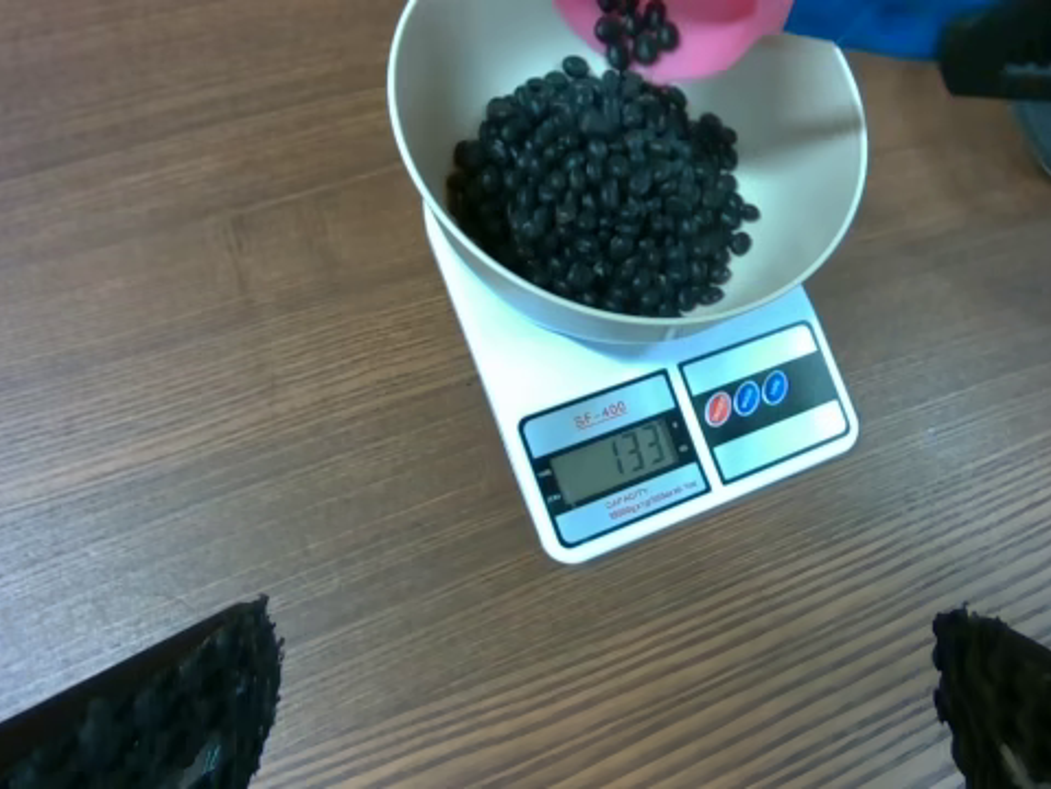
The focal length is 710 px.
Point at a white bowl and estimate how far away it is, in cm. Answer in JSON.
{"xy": [474, 44], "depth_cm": 27.3}
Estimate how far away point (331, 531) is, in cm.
28.2
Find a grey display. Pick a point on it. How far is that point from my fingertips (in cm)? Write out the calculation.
Where the fingertips would meet: pixel (617, 648), depth ≈ 9.5 cm
Grey display: pixel (633, 452), depth ≈ 29.5 cm
Ahead = object depth − fingertip depth = 29.5 − 9.5 = 20.0 cm
Right of the fingertips ≈ 0.5 cm
Down from the fingertips ≈ -1.1 cm
Distance = √(ahead² + right² + down²) = √(20.0² + 0.5² + (-1.1)²) = 20.0 cm
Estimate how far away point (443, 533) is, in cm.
29.0
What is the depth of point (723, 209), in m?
0.305
